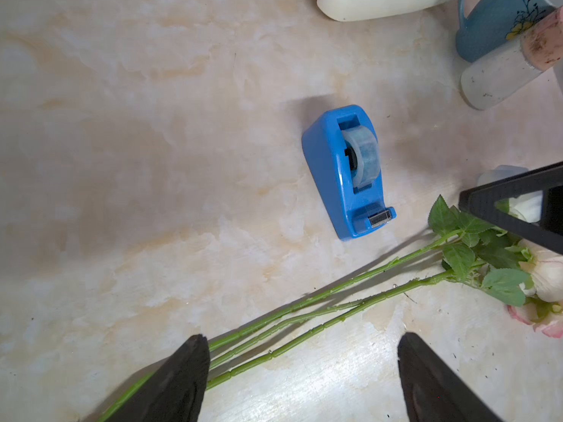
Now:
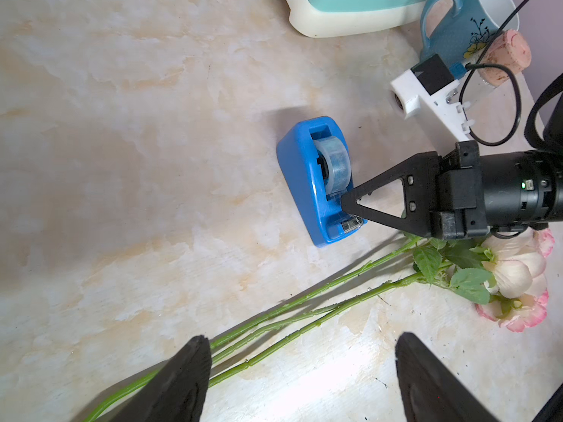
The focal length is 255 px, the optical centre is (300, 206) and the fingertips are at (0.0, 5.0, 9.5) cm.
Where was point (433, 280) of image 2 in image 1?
[464, 279]
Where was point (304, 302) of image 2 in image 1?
[328, 296]
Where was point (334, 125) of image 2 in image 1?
[363, 114]
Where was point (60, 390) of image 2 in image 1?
[97, 369]
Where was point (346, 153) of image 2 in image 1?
[375, 143]
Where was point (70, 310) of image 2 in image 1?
[105, 295]
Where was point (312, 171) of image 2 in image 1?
[339, 162]
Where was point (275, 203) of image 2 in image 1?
[300, 195]
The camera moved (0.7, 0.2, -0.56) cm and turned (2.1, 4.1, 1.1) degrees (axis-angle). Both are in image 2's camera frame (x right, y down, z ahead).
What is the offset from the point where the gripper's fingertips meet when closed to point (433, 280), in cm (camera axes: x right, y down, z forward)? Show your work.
Same point in image 1: (464, 279)
Lens distortion: small
Without the rotation = (464, 279) rotated by (-2.1, -4.1, -1.1) degrees = (442, 283)
Disparity in x = 442 - 433 = 9 px, too small to triangulate
Depth by eye: about 28.8 cm
Right of the camera: about 15.0 cm
Down from the camera: about 7.9 cm
From the fingertips = (right, down, depth) - fingertips = (15.0, 7.9, 28.8) - (0.0, 5.0, 9.5) = (15.0, 2.9, 19.3) cm
Between the fingers? no
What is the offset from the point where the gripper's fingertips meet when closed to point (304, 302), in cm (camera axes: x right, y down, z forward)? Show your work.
Same point in image 1: (328, 296)
Lens distortion: small
Without the rotation = (328, 296) rotated by (-2.1, -4.1, -1.1) degrees = (312, 306)
Disparity in x = 312 - 304 = 8 px, too small to triangulate
Depth by eye: about 25.5 cm
Right of the camera: about 0.4 cm
Down from the camera: about 9.0 cm
From the fingertips = (right, down, depth) - fingertips = (0.4, 9.0, 25.5) - (0.0, 5.0, 9.5) = (0.4, 4.0, 16.0) cm
Between the fingers? no
